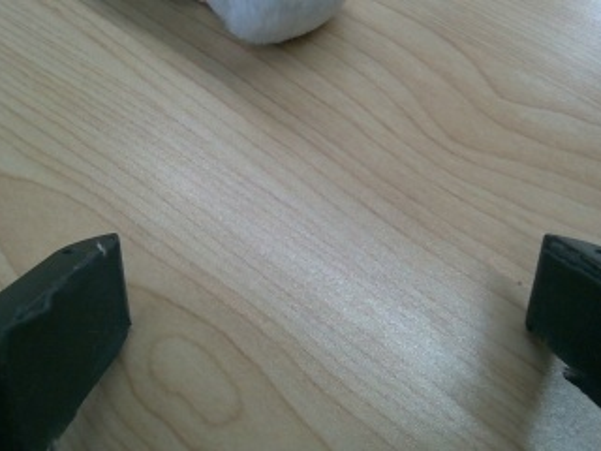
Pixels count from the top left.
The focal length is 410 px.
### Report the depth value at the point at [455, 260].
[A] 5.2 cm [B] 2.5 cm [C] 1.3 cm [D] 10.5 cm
[D]

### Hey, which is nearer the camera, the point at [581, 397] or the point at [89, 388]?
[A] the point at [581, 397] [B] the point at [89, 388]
[B]

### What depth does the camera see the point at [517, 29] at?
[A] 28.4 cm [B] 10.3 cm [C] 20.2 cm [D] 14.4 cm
[D]

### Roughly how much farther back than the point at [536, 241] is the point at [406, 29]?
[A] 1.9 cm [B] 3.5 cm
[B]

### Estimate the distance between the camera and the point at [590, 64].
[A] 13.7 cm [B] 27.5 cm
[A]

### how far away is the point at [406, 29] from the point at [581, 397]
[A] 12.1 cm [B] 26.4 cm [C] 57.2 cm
[A]

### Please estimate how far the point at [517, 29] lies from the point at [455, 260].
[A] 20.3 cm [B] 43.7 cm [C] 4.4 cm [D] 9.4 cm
[D]

